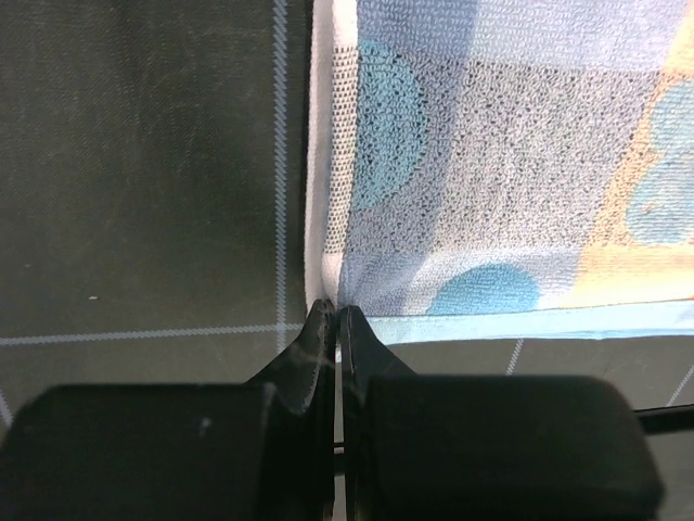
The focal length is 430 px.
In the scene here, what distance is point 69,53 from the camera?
0.351ft

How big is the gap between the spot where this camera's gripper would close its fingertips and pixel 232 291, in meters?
0.038

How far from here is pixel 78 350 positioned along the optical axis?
15.2 centimetres

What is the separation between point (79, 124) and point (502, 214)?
0.132 metres

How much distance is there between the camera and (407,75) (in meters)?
0.118

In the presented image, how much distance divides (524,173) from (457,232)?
1.13 inches

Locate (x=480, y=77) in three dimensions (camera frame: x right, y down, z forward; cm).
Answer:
(3.8, -5.3, 12.1)

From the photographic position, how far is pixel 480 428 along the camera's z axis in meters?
0.032

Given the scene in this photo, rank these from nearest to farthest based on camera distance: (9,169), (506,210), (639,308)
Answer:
1. (9,169)
2. (506,210)
3. (639,308)

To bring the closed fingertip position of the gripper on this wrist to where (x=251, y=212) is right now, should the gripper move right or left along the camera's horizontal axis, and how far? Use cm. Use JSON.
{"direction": "left", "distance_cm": 2.8}

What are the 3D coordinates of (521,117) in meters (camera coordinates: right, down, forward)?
(0.053, -0.044, 0.128)

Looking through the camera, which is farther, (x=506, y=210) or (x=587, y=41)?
(x=506, y=210)

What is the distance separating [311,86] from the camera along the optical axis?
11.9cm

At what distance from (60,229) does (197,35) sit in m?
0.072

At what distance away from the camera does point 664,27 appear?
0.120 metres

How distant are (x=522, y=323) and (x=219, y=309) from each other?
0.394ft

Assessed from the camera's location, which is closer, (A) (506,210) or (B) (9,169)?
(B) (9,169)

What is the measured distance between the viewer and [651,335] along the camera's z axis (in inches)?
7.53

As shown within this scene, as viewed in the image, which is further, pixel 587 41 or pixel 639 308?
pixel 639 308

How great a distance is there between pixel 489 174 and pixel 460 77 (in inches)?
1.27

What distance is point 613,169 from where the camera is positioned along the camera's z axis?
14.2 centimetres

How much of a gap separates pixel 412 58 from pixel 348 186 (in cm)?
4.1

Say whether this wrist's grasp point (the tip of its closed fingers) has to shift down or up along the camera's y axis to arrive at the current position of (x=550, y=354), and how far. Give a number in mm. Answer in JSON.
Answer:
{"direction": "down", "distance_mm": 24}

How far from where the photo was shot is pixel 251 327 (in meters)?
0.160

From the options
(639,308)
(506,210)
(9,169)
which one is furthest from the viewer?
(639,308)

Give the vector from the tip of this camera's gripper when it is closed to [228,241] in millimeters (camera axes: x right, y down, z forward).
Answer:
(-36, -25, -9)

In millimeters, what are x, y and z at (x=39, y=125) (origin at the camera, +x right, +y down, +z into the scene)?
(-84, -37, 114)
